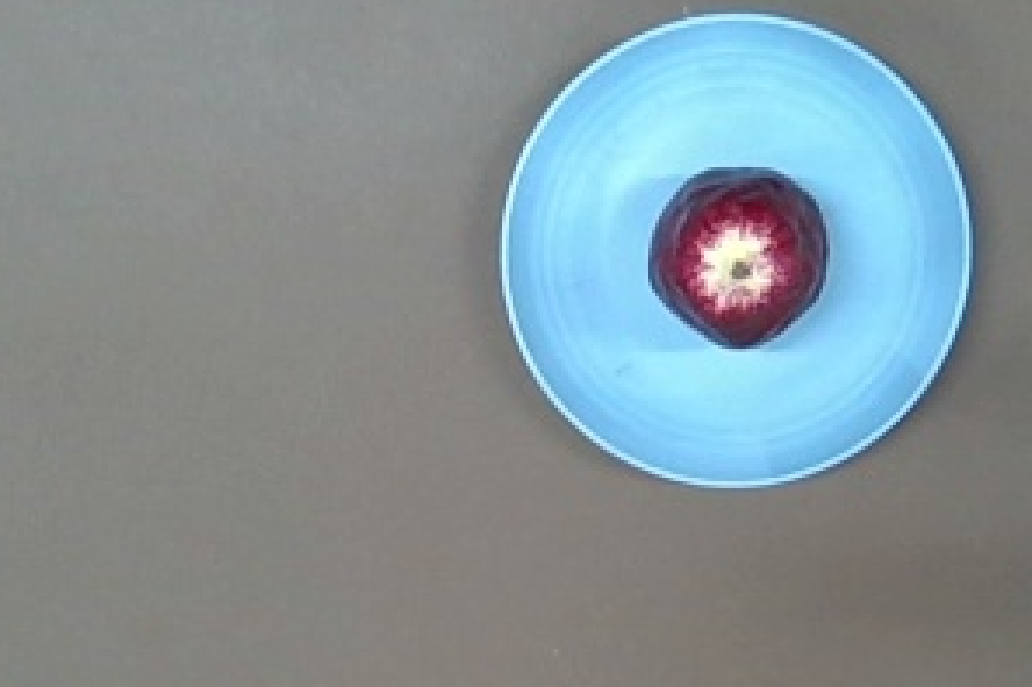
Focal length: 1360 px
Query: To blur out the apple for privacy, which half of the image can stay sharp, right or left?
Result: left
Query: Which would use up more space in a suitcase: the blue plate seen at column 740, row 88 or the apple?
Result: the blue plate
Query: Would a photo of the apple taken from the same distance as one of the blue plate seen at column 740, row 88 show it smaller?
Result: yes
